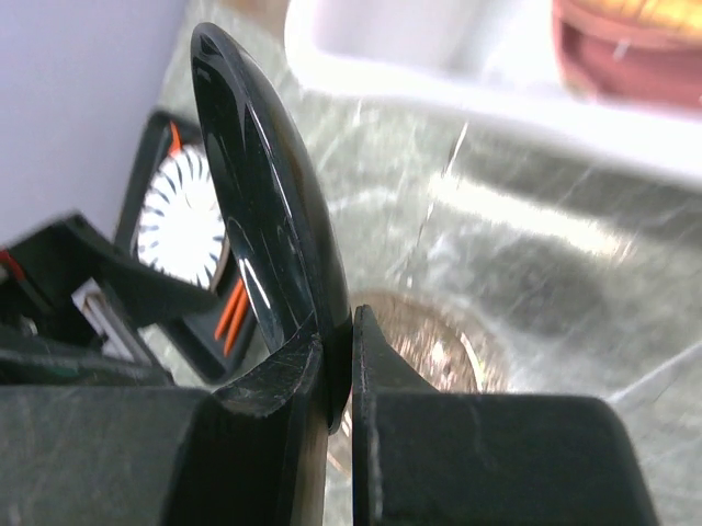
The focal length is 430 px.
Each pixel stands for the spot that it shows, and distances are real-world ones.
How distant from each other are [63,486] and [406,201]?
12.62 inches

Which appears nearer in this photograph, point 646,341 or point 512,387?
point 646,341

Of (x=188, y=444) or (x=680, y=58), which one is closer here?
(x=188, y=444)

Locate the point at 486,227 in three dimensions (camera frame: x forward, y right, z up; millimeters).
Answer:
(296, 87, 23)

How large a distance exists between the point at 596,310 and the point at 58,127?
0.677 meters

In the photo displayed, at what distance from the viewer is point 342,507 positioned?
34.7cm

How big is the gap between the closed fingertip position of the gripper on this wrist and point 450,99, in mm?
102

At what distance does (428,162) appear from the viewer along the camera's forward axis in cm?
33.0

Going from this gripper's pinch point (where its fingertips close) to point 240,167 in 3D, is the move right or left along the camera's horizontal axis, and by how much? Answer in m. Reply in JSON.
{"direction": "left", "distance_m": 0.047}

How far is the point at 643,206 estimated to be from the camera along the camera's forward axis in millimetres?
240

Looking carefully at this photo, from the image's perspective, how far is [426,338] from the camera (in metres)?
0.316

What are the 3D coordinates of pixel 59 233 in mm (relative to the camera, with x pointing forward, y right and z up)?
(299, -210, 19)

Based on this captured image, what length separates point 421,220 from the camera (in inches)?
12.96

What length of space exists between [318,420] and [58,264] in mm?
296

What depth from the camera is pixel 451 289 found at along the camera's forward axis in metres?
0.308

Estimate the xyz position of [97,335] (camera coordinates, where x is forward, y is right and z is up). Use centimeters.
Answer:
(30.9, -19.0, -5.4)

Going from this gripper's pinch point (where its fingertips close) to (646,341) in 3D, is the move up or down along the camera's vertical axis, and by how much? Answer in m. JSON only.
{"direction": "down", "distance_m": 0.026}

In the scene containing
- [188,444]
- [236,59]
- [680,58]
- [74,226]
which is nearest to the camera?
[188,444]

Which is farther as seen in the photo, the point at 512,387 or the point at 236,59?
the point at 512,387

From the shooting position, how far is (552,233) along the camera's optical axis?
269 millimetres

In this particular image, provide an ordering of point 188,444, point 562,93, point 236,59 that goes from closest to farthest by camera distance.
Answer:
point 188,444
point 236,59
point 562,93

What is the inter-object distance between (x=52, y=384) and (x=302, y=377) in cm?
21.5

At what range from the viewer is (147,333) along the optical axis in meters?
0.577

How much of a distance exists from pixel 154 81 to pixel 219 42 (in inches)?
24.54

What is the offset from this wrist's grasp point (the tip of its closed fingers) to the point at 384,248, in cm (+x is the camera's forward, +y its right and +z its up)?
(19.9, 2.5, 2.9)

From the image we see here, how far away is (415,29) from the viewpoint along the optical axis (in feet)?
0.961

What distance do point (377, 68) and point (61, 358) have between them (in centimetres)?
22.1
